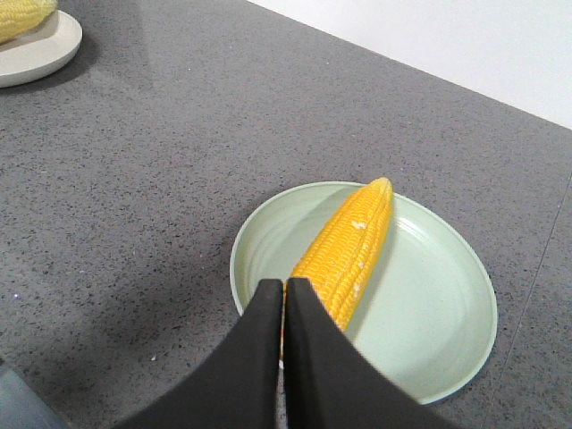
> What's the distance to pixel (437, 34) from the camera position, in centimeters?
59.9 centimeters
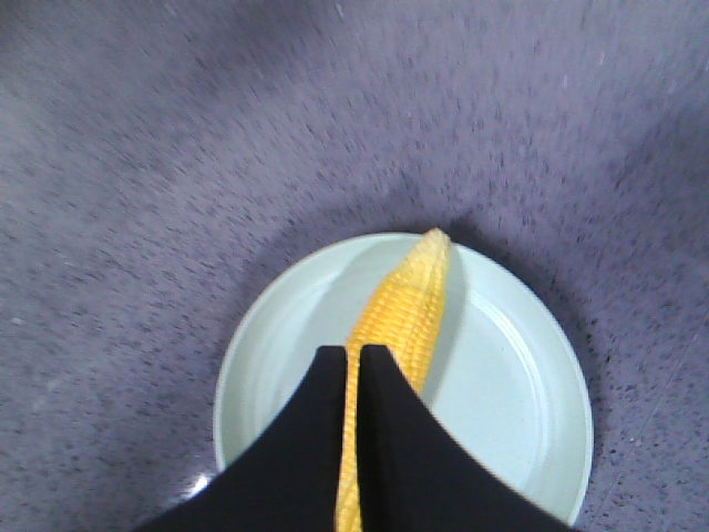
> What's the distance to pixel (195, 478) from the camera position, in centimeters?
32.0 centimeters
